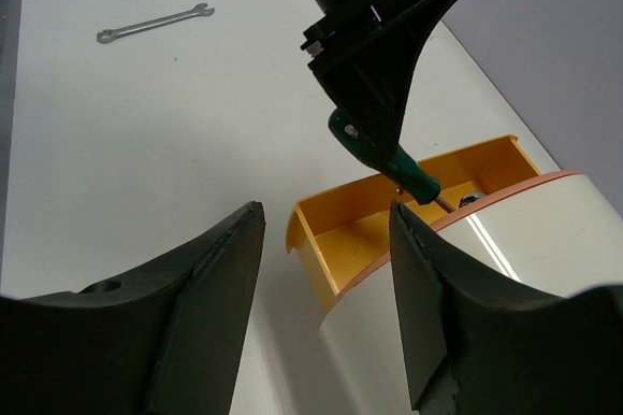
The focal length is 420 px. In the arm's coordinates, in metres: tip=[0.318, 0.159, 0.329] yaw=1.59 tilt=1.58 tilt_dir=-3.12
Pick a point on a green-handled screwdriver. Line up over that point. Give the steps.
Green-handled screwdriver: pixel (400, 169)
Going straight down, the gripper lands at: (276, 395)
Gap right in the picture ≈ 0.064 m
Gap up in the picture ≈ 0.107 m
Picture right, in the arm's axes = (cos(yaw), sin(yaw)) = (cos(1.59), sin(1.59)) = (-0.019, 1.000)
Picture up, in the arm's axes = (-sin(yaw), cos(yaw)) = (-1.000, -0.019)
Move = gap right * picture right + gap up * picture up = 0.064 * (-0.019, 1.000) + 0.107 * (-1.000, -0.019) = (-0.108, 0.062) m
New position = tip + move = (0.318, 0.159) + (-0.108, 0.062) = (0.210, 0.221) m
Distance to move = sqrt((-0.108)^2 + 0.062^2) = 0.125 m
Lined up before moving (within 0.02 m)? 0.125 >= 0.02, so no
